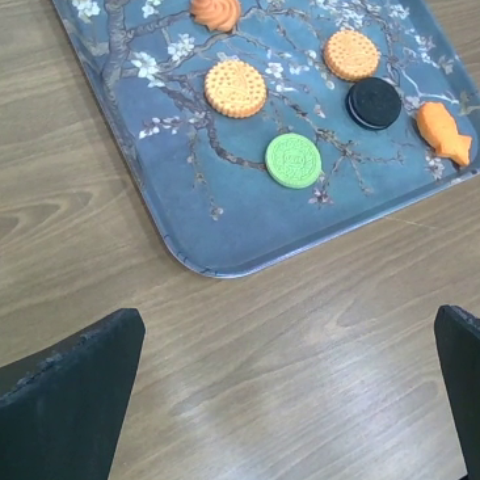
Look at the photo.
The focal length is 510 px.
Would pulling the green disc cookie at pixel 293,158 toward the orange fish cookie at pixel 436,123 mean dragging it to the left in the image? no
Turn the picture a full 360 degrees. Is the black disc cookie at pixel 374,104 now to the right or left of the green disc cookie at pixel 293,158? right
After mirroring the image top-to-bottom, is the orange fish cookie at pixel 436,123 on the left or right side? right
